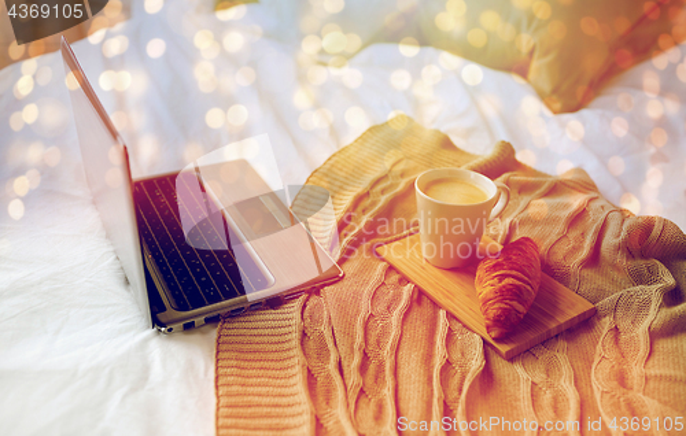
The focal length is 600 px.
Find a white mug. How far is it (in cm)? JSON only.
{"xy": [456, 218], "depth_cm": 59.1}
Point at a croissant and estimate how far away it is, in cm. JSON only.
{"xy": [508, 285], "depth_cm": 54.8}
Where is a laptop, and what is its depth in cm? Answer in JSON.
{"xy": [195, 226], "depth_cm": 69.0}
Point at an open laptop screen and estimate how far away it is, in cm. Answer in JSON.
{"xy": [106, 174], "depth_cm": 55.8}
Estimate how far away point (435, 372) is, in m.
0.527
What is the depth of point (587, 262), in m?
0.639
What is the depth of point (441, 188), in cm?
62.8
